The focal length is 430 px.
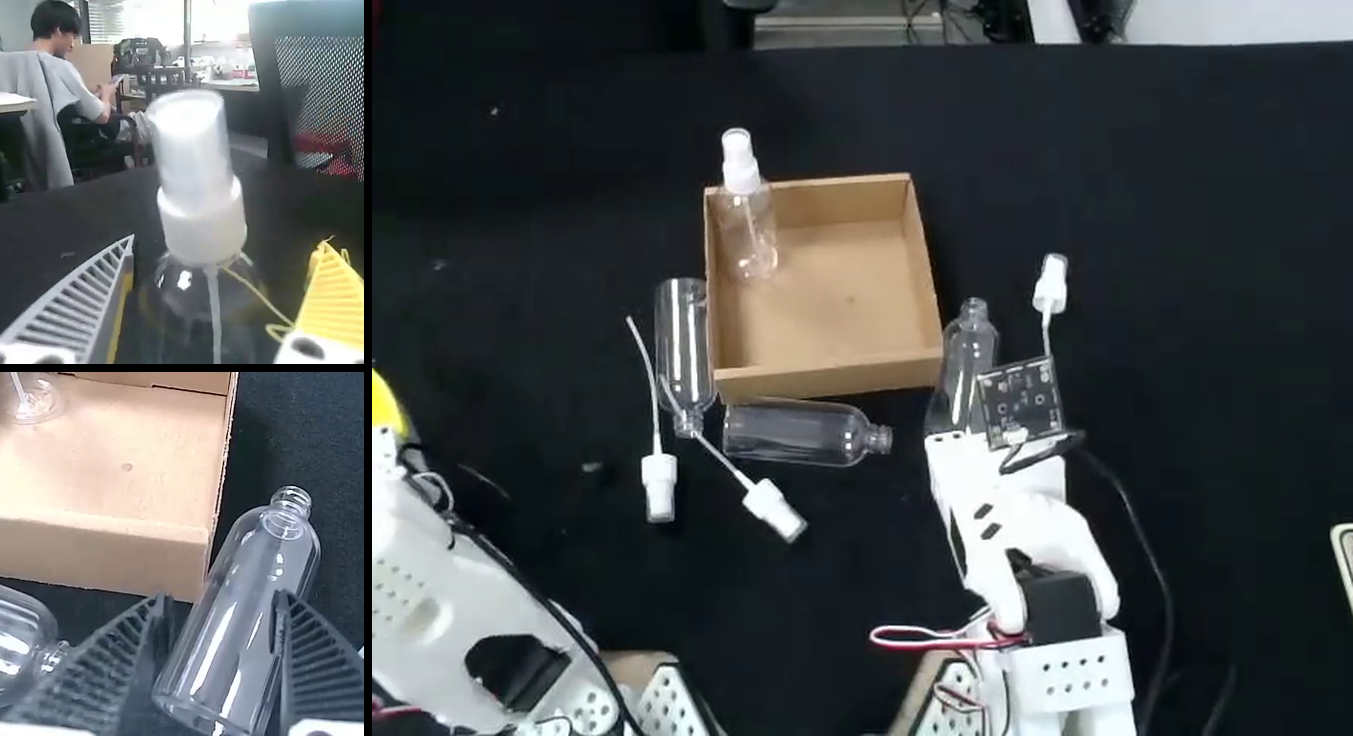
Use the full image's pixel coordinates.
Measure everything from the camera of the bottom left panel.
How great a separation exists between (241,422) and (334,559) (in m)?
0.107

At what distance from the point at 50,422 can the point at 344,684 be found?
0.739ft

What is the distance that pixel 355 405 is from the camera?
270 mm

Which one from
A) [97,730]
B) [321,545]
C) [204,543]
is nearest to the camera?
[97,730]

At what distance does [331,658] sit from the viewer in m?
0.104

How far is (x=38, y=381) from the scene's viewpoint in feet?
0.881

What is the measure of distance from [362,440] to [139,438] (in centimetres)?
13.4

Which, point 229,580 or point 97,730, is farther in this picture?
point 229,580

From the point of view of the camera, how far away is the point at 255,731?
0.475ft

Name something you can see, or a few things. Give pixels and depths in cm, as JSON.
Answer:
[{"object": "uncapped bottle", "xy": [274, 546], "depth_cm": 17.6}, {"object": "cardboard box", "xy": [78, 531], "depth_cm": 15.3}]

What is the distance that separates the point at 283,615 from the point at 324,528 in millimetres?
112

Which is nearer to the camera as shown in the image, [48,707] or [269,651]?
[48,707]

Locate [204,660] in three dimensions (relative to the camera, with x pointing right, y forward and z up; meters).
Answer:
(0.008, 0.151, -0.037)

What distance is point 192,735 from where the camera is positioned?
172mm

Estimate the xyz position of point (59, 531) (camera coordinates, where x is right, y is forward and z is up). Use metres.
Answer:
(-0.043, 0.156, 0.008)

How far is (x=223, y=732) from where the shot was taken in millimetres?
146

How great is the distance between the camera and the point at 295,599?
5.03 inches

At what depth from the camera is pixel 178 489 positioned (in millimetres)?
232
